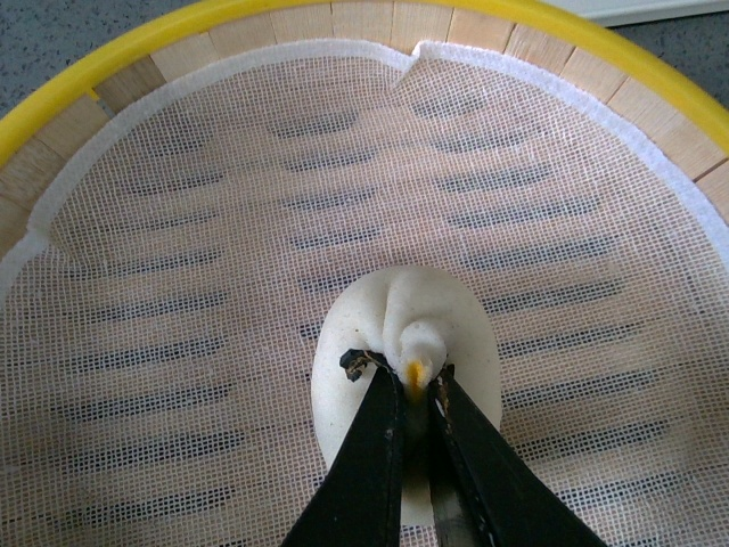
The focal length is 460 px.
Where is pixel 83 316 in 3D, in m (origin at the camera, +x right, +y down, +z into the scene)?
(-0.078, 0.010, 0.126)

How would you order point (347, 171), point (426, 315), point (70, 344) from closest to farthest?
1. point (426, 315)
2. point (70, 344)
3. point (347, 171)

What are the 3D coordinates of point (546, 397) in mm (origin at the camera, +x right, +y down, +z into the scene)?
(51, 32, 126)

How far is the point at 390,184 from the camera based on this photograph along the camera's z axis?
0.144 meters

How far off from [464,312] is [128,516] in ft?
0.319

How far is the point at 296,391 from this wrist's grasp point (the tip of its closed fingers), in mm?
36

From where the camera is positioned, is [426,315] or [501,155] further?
[501,155]

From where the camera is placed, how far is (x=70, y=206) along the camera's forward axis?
12.6 cm

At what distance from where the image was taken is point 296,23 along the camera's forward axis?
0.421 feet

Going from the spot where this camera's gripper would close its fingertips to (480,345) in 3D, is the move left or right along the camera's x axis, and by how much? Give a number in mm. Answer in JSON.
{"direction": "right", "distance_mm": 18}

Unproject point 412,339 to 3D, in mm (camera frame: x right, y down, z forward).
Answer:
(9, 11, 88)

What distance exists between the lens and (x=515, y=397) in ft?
0.412

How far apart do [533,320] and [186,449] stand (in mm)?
102

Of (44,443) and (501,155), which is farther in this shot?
(501,155)

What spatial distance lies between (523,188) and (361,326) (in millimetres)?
78

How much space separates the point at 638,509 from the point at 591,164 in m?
0.097

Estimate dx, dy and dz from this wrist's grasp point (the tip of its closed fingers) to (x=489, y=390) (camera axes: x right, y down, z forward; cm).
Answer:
(2.0, 0.4, 0.2)

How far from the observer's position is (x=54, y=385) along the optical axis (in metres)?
0.119

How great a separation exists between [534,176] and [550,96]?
2.4 cm

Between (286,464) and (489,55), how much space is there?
129 mm

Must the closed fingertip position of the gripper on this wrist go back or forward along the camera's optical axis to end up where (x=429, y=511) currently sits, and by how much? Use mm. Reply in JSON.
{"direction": "back", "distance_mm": 19}

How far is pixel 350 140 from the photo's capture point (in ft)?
0.482

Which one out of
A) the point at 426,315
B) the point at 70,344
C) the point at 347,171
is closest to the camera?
the point at 426,315

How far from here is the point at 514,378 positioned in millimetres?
127

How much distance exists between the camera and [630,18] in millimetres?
197

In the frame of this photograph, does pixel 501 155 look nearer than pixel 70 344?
No

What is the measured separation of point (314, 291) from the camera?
0.134m
